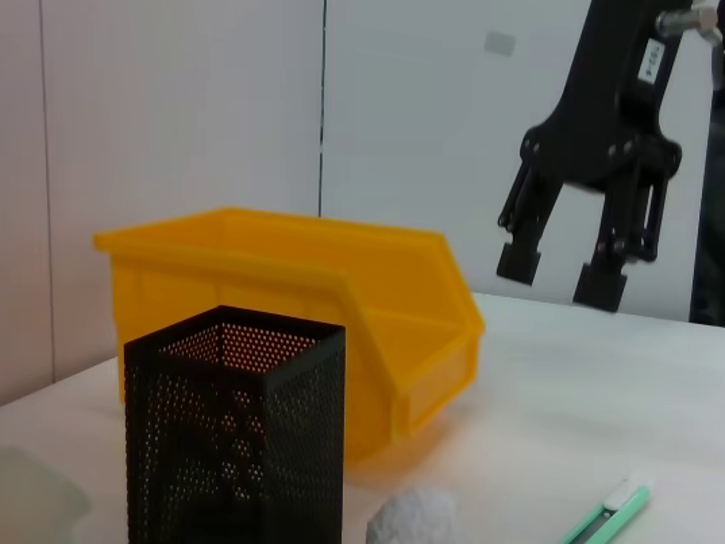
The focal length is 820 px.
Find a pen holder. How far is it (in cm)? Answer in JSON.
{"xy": [235, 392], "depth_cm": 32.0}
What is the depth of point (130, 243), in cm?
50.0
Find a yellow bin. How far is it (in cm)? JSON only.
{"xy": [381, 281], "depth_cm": 56.4}
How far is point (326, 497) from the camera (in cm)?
37.0
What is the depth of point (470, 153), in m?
0.86
